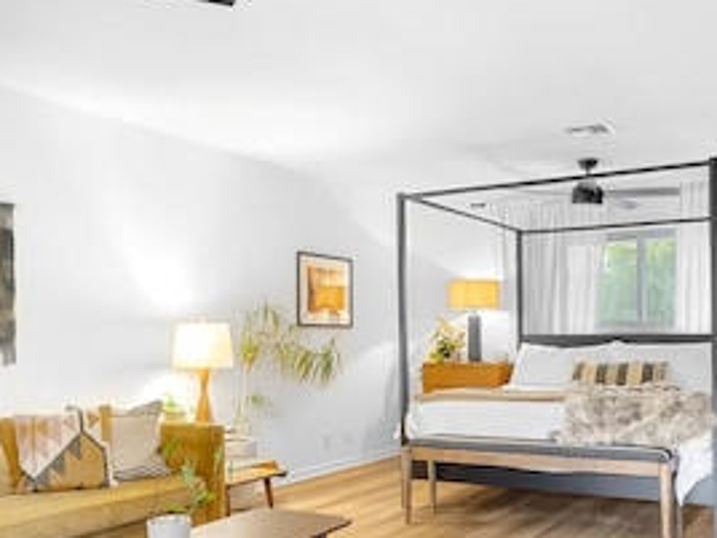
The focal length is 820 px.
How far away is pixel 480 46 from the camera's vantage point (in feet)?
12.2

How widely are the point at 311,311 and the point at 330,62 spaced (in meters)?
2.83

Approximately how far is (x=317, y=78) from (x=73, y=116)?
1535 millimetres

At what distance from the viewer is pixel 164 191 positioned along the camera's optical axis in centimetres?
536

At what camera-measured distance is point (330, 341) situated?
6.65m

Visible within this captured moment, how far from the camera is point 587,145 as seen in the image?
5.53m

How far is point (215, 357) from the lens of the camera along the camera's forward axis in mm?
5012

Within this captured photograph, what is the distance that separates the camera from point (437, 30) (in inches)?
139

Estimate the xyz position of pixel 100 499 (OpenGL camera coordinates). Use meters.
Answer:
(-1.16, -1.06, -3.75)

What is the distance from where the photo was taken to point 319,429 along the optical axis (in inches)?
255

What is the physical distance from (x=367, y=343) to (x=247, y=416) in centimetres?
167

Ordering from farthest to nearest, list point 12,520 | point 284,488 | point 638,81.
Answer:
1. point 284,488
2. point 638,81
3. point 12,520

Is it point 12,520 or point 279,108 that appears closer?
point 12,520

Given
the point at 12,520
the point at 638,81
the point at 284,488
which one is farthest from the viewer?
the point at 284,488

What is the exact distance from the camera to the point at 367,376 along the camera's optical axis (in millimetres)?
7121

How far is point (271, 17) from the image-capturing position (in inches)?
135

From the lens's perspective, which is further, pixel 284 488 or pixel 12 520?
pixel 284 488

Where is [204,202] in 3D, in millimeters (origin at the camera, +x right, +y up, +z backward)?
(-1006, 424, -5639)

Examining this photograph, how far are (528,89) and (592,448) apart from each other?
1.96 metres

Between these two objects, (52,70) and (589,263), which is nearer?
(52,70)

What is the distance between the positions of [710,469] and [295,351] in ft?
9.96

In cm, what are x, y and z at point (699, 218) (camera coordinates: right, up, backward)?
(262, 38, -616)

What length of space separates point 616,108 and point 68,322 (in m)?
3.29
